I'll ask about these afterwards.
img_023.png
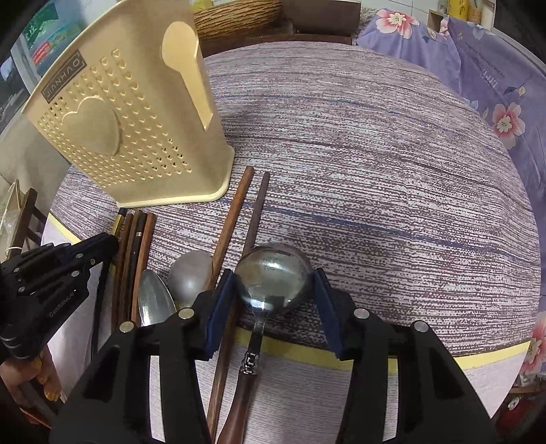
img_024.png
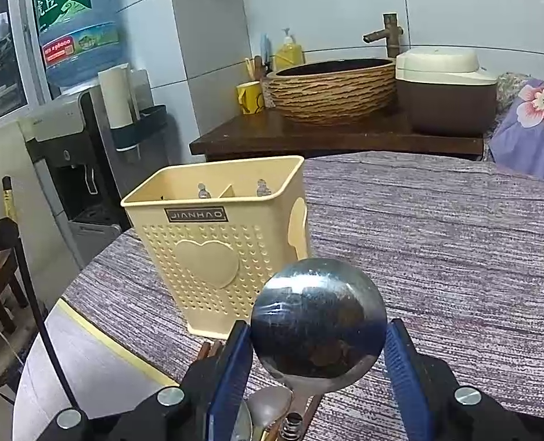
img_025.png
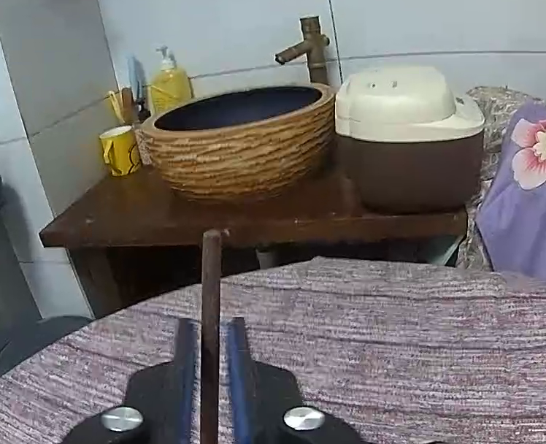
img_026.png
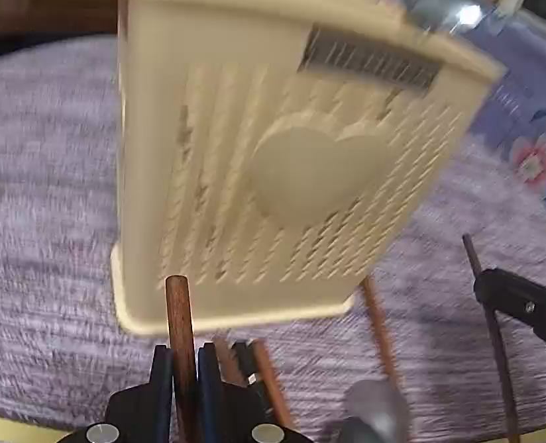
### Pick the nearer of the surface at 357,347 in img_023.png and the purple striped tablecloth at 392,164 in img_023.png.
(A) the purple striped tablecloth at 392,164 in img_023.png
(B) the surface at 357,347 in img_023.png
B

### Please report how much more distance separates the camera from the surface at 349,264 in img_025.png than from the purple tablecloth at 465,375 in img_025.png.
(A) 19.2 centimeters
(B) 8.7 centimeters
A

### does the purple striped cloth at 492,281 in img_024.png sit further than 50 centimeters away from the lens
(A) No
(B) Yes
A

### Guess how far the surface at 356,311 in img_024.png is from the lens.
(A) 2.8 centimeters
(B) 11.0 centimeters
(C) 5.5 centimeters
B

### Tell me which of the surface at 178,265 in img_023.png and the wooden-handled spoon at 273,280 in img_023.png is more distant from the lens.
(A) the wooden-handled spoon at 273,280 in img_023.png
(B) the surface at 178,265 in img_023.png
B

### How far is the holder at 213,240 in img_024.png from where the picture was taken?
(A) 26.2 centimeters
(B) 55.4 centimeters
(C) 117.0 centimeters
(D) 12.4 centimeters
A

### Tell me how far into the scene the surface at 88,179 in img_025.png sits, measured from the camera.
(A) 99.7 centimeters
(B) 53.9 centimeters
A

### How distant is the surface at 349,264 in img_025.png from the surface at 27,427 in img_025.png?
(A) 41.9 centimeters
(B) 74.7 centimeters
A

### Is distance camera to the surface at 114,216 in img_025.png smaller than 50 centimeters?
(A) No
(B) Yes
A

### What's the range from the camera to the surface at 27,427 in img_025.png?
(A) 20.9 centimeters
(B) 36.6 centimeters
B

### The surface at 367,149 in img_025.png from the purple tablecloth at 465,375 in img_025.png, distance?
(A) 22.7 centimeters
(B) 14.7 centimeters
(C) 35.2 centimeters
C

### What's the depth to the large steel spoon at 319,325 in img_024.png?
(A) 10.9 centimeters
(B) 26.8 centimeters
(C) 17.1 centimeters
A

